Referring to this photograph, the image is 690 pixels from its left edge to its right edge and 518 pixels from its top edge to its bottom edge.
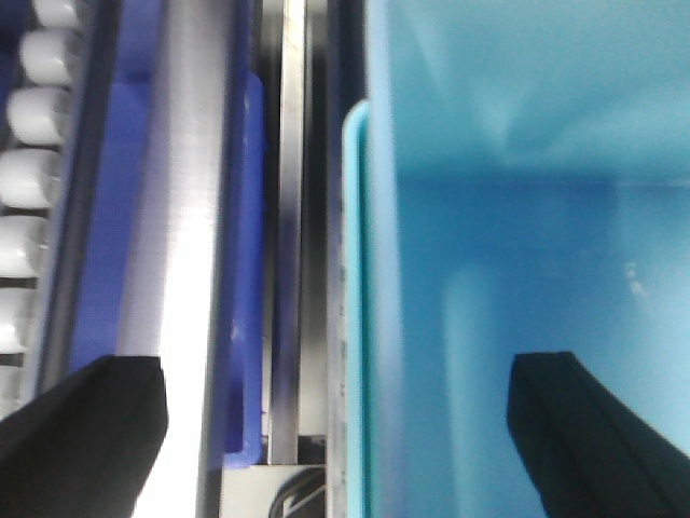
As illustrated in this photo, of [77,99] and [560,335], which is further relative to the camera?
[77,99]

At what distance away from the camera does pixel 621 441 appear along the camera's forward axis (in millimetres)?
82

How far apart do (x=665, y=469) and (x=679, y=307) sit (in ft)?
0.581

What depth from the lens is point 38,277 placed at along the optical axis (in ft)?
0.821

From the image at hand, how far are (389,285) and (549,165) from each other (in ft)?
0.486

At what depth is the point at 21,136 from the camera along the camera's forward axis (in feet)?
0.890

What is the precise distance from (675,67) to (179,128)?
19.6 centimetres

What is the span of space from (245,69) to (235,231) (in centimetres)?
8.4

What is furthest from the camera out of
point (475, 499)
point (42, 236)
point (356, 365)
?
point (42, 236)

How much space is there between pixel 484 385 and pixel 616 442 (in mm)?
141

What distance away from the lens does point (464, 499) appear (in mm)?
213

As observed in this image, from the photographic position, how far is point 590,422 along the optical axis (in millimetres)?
87

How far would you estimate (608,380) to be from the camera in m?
0.215

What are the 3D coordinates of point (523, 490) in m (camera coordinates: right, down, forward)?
(0.075, 0.100, 0.210)

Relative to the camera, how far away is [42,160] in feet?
0.858

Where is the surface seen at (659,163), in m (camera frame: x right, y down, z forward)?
(0.138, -0.030, 0.226)

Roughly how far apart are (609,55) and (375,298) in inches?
4.93

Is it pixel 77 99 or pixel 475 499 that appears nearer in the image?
pixel 475 499

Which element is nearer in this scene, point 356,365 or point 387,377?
point 387,377

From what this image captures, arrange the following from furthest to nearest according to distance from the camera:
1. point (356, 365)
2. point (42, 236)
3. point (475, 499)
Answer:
point (42, 236), point (475, 499), point (356, 365)

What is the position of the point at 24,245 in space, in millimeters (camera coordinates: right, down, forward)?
(-144, 5, 252)

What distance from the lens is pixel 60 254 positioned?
0.253 meters

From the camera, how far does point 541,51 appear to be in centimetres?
17.4
